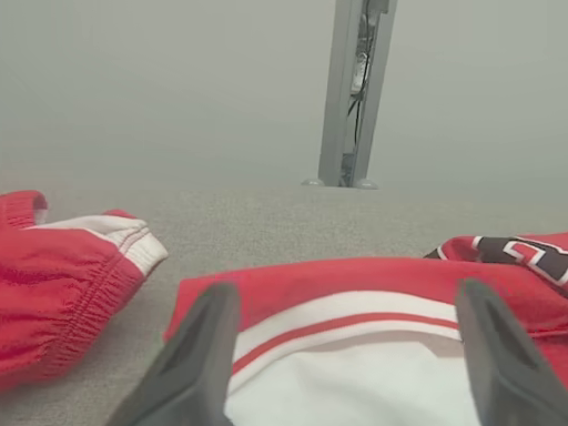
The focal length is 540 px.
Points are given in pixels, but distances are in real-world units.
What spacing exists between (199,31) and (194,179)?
193 mm

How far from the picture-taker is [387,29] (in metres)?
0.689

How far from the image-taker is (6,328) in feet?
0.701

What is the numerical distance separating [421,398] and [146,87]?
61.1 centimetres

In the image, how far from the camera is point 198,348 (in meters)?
0.088

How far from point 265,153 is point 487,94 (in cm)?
31.0

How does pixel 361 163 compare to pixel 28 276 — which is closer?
pixel 28 276

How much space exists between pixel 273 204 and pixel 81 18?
415 millimetres

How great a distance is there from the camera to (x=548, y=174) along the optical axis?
2.512 feet

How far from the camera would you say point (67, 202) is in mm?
395

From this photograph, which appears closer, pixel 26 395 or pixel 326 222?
pixel 26 395

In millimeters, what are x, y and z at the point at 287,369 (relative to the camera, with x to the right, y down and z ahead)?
(2, 61, 208)

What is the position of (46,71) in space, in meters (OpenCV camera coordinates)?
(-0.285, -0.170, 0.715)

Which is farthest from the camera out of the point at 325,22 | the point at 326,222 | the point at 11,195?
the point at 325,22

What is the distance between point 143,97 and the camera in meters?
0.725

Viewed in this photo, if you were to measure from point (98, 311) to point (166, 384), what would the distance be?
6.34 inches

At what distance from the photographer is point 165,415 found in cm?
7.6

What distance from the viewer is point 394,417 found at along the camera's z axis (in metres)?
0.193

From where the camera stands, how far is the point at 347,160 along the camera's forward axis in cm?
77.7

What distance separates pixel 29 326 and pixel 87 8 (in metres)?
0.557

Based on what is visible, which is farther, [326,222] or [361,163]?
[361,163]

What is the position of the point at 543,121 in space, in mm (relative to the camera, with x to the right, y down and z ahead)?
(362, -129, 731)

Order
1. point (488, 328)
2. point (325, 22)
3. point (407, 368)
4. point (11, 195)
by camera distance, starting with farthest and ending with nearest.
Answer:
1. point (325, 22)
2. point (11, 195)
3. point (407, 368)
4. point (488, 328)
